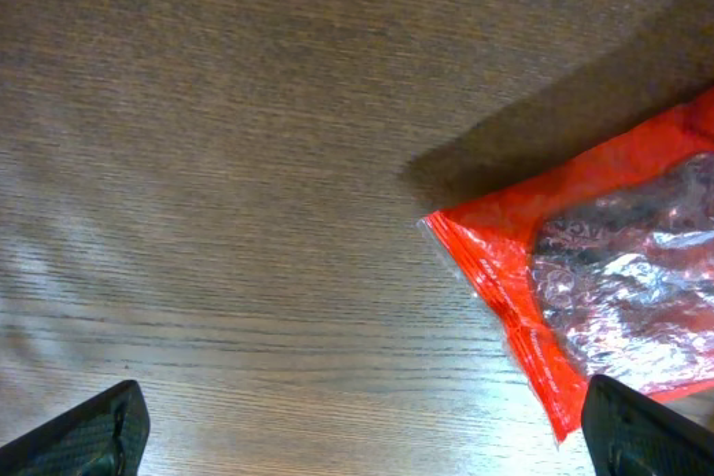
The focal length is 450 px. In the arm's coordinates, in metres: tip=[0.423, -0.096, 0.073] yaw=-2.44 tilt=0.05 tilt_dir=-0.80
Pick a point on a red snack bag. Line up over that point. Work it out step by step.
Red snack bag: pixel (631, 257)
Going straight down, the gripper lands at: (367, 249)
Gap right in the image ≈ 0.083 m
Gap up in the image ≈ 0.011 m
Image right, in the arm's axes = (cos(yaw), sin(yaw)) = (cos(-2.44), sin(-2.44)) = (-0.764, -0.645)
Image up, in the arm's axes = (-sin(yaw), cos(yaw)) = (0.645, -0.764)
Move = gap right × image right + gap up × image up = 0.083 × (-0.764, -0.645) + 0.011 × (0.645, -0.764) = (-0.056, -0.062) m
New position = tip + move = (0.423, -0.096) + (-0.056, -0.062) = (0.367, -0.158) m
Distance to move = √((-0.056)² + (-0.062)²) = 0.084 m
Lined up to begin with (within 0.02 m)? 0.084 ≥ 0.02, so no
